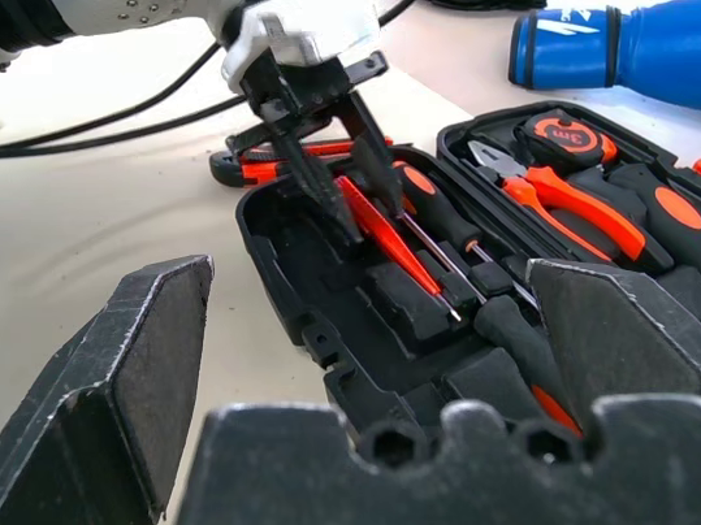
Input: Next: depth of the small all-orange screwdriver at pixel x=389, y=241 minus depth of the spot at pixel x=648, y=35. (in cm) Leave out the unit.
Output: -11.0
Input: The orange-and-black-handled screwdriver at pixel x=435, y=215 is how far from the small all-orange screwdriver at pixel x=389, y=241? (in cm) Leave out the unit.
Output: 3.5
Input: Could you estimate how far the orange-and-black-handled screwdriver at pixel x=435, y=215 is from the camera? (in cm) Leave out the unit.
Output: 29.3
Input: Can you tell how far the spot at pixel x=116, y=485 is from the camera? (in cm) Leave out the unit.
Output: 6.2
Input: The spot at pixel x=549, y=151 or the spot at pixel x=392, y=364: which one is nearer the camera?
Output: spot at pixel x=392, y=364
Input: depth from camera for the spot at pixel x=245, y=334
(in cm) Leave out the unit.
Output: 25.0
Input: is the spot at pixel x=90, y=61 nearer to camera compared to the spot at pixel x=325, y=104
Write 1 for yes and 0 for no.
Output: 0
